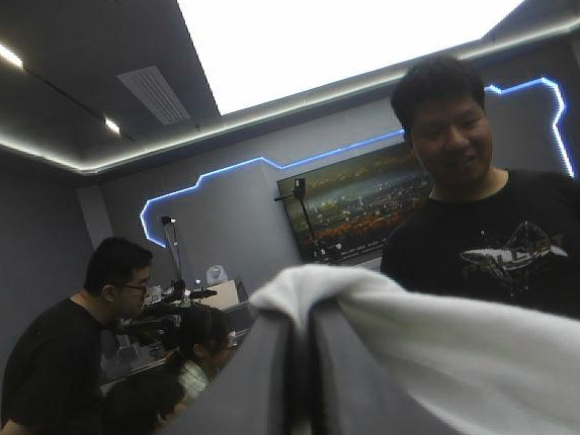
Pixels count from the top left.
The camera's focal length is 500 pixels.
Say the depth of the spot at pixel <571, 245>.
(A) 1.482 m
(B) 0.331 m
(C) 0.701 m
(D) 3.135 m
C
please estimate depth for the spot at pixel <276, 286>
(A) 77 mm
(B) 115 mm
B
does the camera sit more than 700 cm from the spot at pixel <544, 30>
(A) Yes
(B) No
B
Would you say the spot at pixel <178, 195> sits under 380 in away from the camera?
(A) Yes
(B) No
A
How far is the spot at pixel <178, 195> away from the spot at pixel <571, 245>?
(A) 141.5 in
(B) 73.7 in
A
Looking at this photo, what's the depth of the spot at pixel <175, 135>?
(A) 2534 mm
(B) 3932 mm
B
